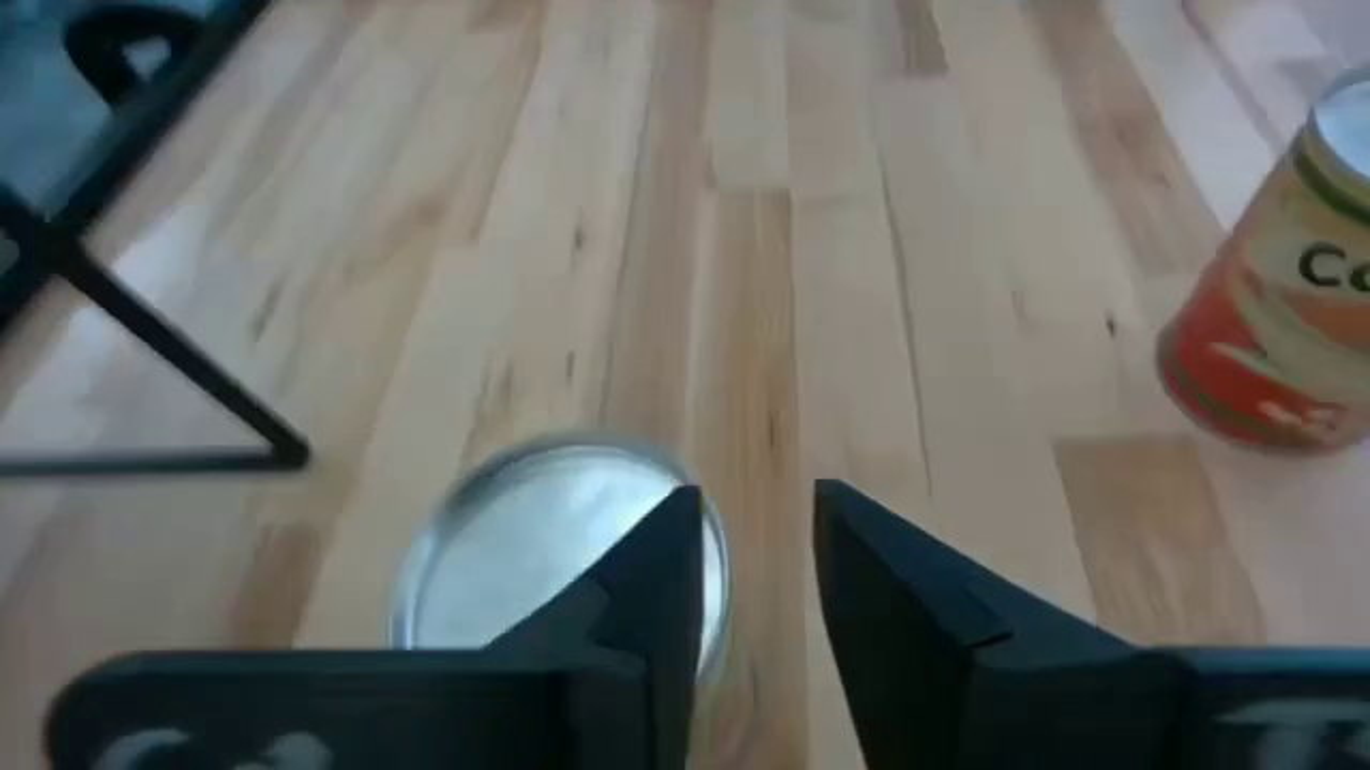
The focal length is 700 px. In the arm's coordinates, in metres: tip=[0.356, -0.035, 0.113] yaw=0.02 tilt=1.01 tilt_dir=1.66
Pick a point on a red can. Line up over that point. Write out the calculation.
Red can: at (1264, 351)
Spot straight below the gripper: (775, 705)
Gap right in the image ≈ 0.156 m
Gap up in the image ≈ 0.084 m
Image right, in the arm's axes = (cos(yaw), sin(yaw)) = (cos(0.02), sin(0.02)) = (1.000, 0.020)
Image up, in the arm's axes = (-sin(yaw), cos(yaw)) = (-0.020, 1.000)
Move = gap right × image right + gap up × image up = 0.156 × (1.000, 0.020) + 0.084 × (-0.020, 1.000) = (0.154, 0.087) m
Target = tip + move = (0.356, -0.035) + (0.154, 0.087) = (0.510, 0.052) m
Distance to move = √(0.154² + 0.087²) = 0.177 m
Lined up to begin with (within 0.02 m)? 0.177 ≥ 0.02, so no
